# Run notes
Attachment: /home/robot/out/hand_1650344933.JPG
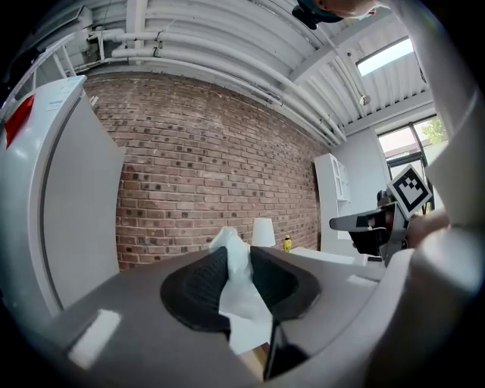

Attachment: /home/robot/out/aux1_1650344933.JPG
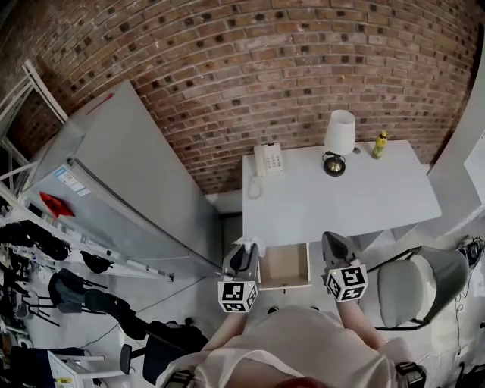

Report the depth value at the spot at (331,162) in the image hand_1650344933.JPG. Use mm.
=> 1385 mm.
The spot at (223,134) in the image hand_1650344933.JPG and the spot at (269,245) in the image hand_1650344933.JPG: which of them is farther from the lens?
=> The spot at (223,134) in the image hand_1650344933.JPG.
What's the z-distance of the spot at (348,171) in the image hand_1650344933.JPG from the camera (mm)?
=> 2137 mm.
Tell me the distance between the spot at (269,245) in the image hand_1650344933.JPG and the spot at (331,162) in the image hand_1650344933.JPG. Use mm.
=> 1528 mm.
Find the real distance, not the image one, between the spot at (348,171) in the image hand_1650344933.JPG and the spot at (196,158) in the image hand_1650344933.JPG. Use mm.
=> 3165 mm.
